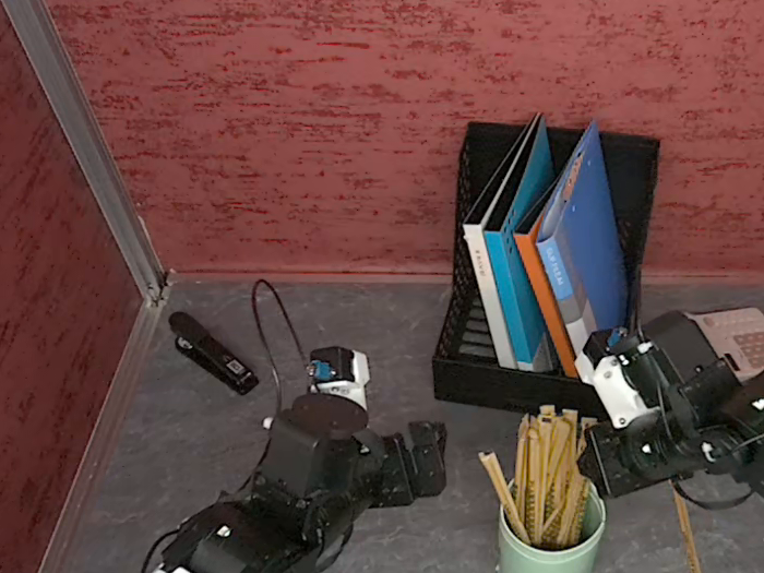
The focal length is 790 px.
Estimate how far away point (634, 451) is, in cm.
67.8
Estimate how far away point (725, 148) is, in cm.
107.1
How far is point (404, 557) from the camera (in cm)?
93.8
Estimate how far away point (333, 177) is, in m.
1.11
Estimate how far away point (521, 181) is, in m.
0.91
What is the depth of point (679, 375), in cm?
59.6
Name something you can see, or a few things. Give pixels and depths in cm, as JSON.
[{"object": "black stapler", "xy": [190, 333], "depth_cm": 111.2}, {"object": "teal book", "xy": [536, 180], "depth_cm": 92.5}, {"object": "black mesh file holder", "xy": [466, 359], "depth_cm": 115.4}]
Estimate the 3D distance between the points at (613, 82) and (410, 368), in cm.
47.2
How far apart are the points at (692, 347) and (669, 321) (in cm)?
2.7
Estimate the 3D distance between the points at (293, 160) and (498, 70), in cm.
31.8
